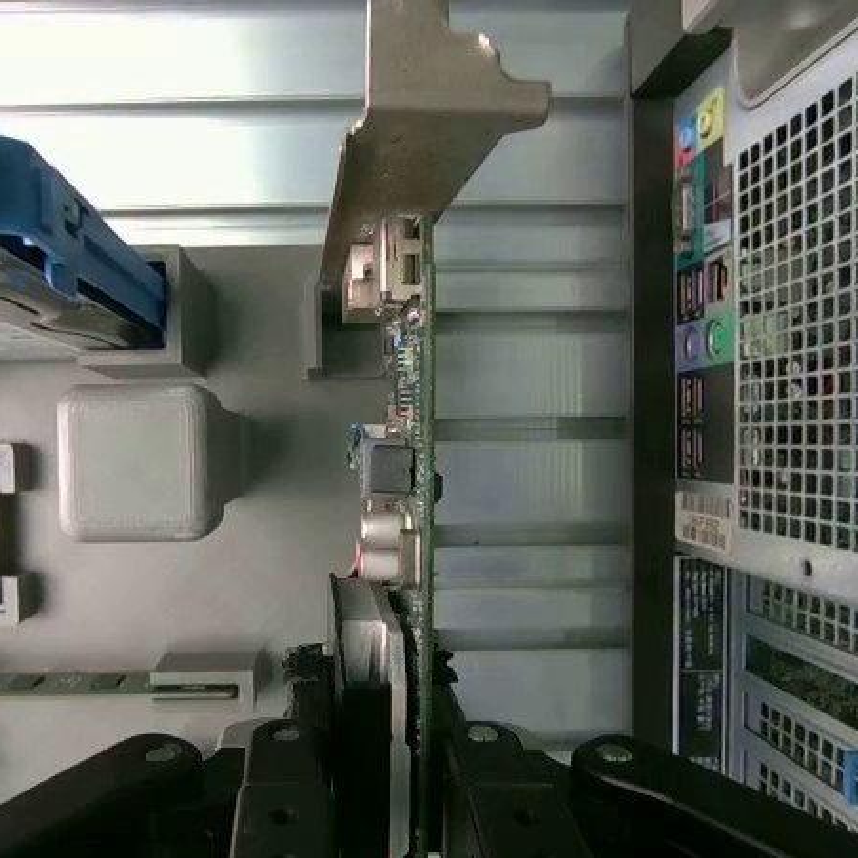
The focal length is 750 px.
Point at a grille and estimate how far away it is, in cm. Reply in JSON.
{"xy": [838, 187], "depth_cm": 17.7}
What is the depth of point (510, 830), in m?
0.082
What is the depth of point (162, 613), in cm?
27.8
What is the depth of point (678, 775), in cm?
9.6
